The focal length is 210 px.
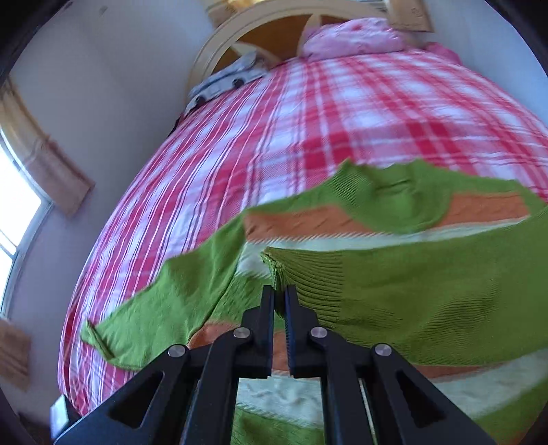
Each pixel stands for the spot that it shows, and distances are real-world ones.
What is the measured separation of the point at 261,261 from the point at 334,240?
0.074 m

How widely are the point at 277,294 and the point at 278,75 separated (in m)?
1.091

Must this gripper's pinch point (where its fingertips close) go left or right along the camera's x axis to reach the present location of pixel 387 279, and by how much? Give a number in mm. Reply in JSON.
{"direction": "right", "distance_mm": 86}

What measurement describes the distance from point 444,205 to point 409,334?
0.423 ft

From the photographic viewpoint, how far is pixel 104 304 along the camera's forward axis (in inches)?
12.34

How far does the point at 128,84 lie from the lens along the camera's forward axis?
1159mm

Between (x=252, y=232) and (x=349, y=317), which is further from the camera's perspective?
(x=252, y=232)

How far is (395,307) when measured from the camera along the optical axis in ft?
0.429

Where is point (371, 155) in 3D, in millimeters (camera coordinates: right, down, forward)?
(126, -106, 240)

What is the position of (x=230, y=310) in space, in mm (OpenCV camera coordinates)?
(-43, 71, 189)

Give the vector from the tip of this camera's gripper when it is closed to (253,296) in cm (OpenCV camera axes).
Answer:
(-2.1, 1.9, 5.9)

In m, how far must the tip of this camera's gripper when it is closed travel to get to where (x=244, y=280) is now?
0.081

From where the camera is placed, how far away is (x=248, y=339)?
72 mm

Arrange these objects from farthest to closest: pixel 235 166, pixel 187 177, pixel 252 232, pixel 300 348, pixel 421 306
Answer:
pixel 187 177
pixel 235 166
pixel 252 232
pixel 421 306
pixel 300 348

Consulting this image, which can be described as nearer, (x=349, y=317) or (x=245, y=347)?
(x=245, y=347)

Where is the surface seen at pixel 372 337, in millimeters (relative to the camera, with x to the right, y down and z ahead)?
(68, 70, 124)

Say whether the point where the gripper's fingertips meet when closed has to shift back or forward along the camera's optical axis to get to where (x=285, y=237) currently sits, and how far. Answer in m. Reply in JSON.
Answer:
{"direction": "forward", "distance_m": 0.086}

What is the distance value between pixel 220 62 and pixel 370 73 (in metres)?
1.196

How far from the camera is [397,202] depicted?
18.2 centimetres

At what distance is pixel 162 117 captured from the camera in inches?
58.04

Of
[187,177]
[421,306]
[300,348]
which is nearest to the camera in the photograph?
[300,348]

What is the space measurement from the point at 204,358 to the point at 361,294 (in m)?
0.120

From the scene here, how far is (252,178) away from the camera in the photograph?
0.313 metres

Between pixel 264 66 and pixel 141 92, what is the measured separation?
1152mm

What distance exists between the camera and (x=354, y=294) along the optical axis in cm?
14.4

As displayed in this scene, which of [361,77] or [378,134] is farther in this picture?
[361,77]

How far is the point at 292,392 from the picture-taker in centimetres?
12.4
